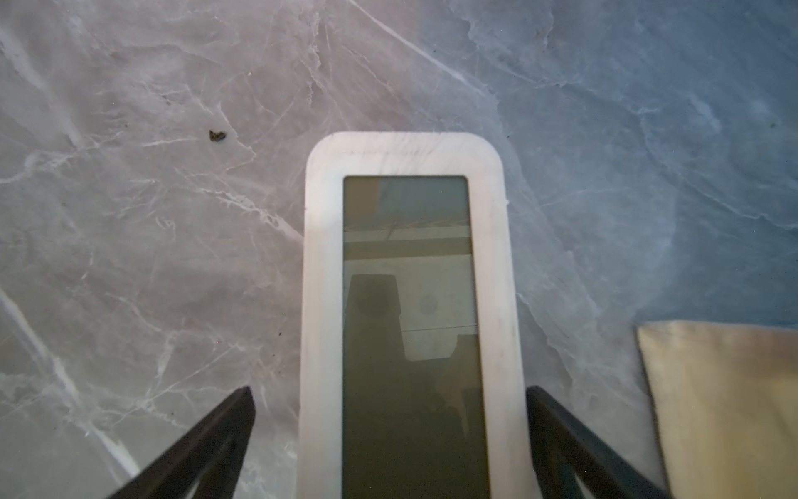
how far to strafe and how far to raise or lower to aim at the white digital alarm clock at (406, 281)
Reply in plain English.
That's 5 mm right and 31 mm up.
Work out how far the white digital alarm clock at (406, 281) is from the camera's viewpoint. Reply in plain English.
I'd estimate 101 mm.
